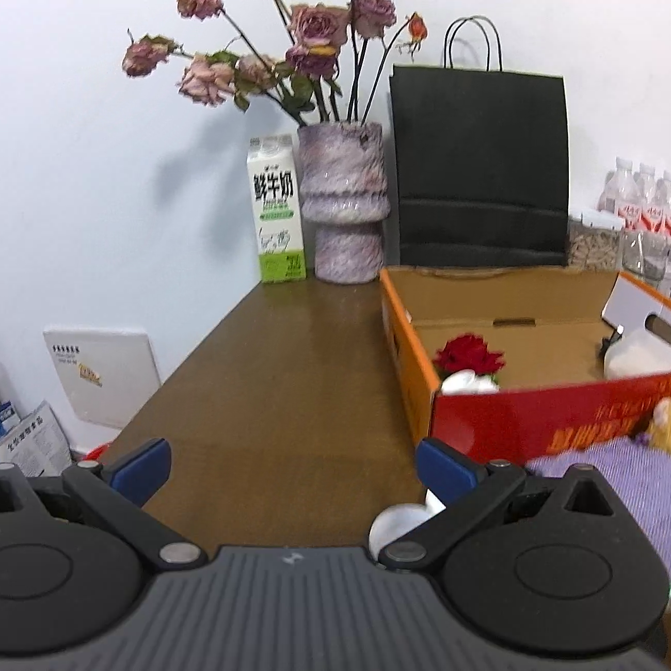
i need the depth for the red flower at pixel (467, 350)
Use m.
It's roughly 0.305 metres from the lens.

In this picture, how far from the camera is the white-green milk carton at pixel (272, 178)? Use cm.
Approximately 53.9 centimetres.

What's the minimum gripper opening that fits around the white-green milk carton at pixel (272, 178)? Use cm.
About 7.0 centimetres, judging by the image.

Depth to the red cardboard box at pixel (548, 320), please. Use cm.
Roughly 39.4 centimetres.

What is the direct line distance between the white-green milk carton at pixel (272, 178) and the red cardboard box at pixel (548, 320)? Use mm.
It's about 430 millimetres.

